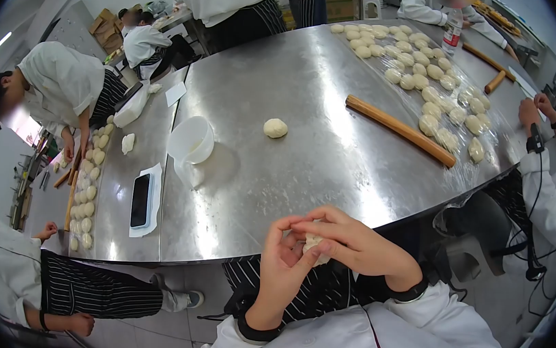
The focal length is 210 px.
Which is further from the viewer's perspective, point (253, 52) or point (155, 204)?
point (253, 52)

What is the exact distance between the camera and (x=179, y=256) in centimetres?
39.4

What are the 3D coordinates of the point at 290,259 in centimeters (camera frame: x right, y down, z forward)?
(1.8, 12.1, 27.7)

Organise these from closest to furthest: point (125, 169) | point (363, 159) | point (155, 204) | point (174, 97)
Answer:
point (363, 159) < point (155, 204) < point (125, 169) < point (174, 97)

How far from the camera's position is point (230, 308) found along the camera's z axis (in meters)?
0.281

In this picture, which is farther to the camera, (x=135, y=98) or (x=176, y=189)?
(x=135, y=98)

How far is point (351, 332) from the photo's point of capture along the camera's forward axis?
0.197 m

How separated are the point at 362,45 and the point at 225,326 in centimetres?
79.9

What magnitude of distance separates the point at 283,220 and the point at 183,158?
11.02 inches

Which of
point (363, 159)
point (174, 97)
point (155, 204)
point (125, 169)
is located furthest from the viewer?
point (174, 97)

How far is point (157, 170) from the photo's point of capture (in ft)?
1.623

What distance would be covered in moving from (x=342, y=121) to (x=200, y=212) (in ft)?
1.239

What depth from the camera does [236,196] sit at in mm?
427

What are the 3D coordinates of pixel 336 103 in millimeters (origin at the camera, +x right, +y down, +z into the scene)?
(145, -172, 482)

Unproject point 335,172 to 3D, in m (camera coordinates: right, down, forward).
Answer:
(0.113, -0.003, 0.403)

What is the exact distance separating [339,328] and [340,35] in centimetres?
82.3

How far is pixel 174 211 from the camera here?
443 mm

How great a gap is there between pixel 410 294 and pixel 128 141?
2.731 ft

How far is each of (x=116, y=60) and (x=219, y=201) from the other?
2.585 meters

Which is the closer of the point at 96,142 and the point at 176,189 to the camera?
the point at 176,189

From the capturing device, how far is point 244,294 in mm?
277

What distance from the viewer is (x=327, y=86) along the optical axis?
20.20 inches

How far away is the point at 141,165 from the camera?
1.802 ft
